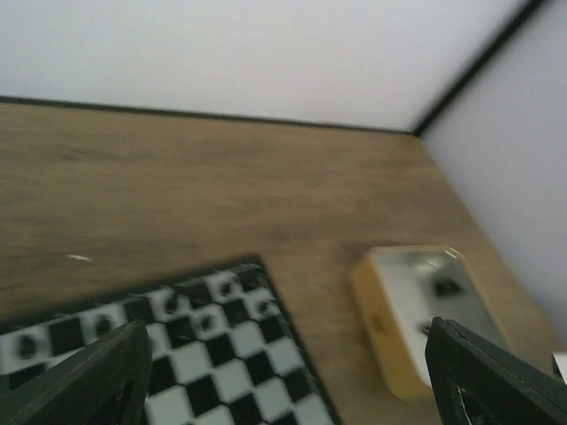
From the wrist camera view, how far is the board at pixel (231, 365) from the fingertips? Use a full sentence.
The distance from the fingertips to the board is 286 millimeters.
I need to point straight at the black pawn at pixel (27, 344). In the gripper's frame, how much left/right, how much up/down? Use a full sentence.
The in-plane displacement from the gripper axis to the black pawn at pixel (27, 344) amounts to 220 millimeters to the left and 150 millimeters down.
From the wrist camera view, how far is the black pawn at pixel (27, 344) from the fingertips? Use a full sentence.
The distance from the fingertips to the black pawn at pixel (27, 344) is 303 millimeters.
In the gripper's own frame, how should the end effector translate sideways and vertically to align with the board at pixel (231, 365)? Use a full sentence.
To line the gripper up with the board at pixel (231, 365) in its own frame, it should move 57 millimeters to the left and 213 millimeters down.
